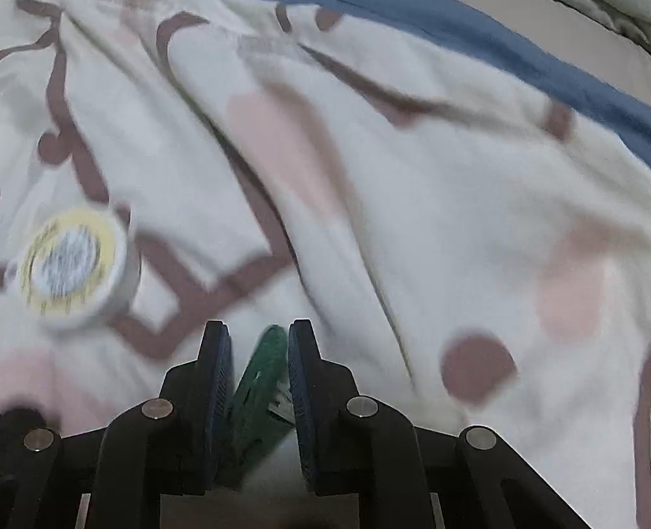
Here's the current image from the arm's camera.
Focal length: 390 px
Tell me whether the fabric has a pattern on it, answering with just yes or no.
Yes
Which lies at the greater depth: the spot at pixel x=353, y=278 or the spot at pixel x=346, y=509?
spot at pixel x=353, y=278
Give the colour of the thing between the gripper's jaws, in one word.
Green
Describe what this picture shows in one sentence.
A black two-fingered gripper has a green object between its jaws above a wrinkled white cloth with pink and brown shapes, with a round white item with a yellow ring on its top lying to the left.
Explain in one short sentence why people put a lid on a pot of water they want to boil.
A lid traps heat so the water boils faster.
